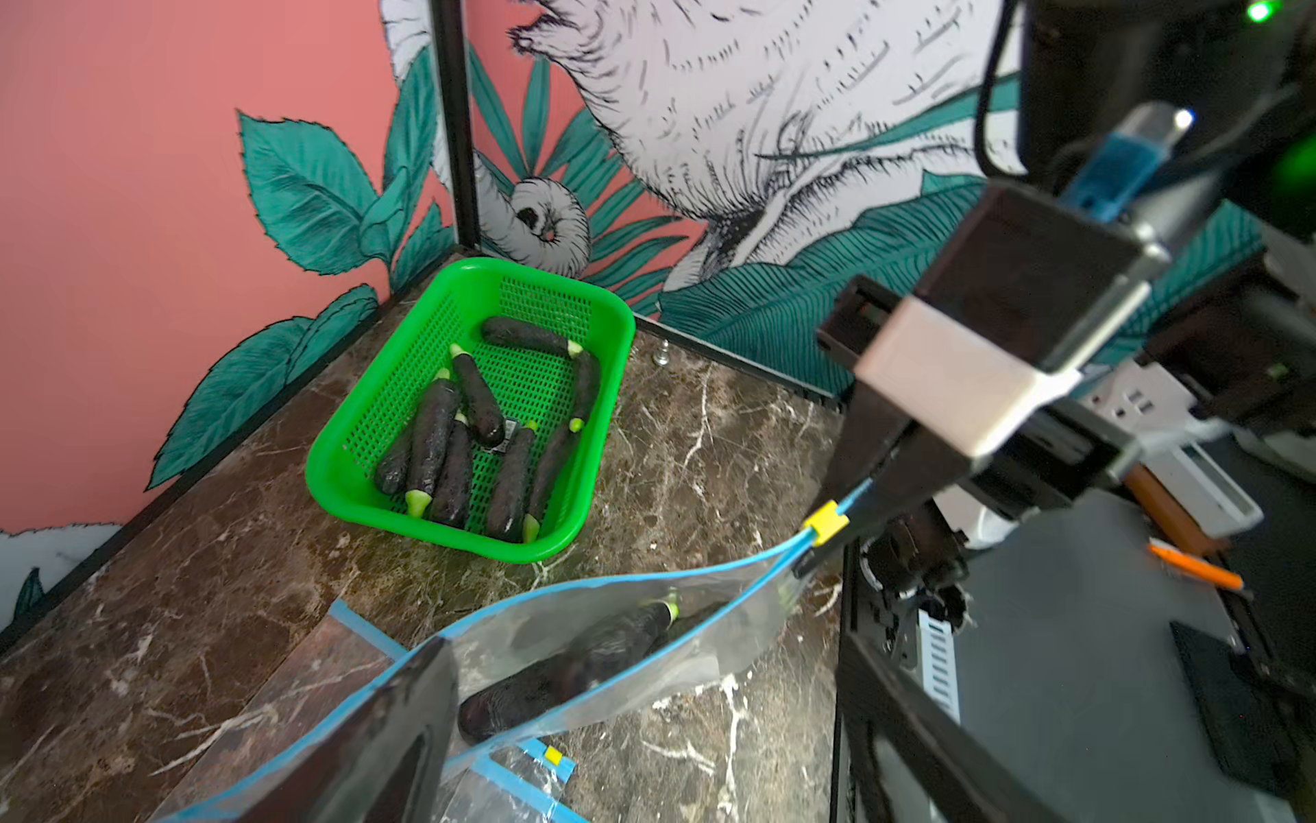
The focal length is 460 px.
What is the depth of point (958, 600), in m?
0.563
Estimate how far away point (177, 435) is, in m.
0.499
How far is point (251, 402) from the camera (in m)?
0.572
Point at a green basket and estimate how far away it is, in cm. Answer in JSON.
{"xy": [477, 289], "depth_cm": 65.3}
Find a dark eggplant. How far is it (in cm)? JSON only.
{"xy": [482, 404], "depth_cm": 56.5}
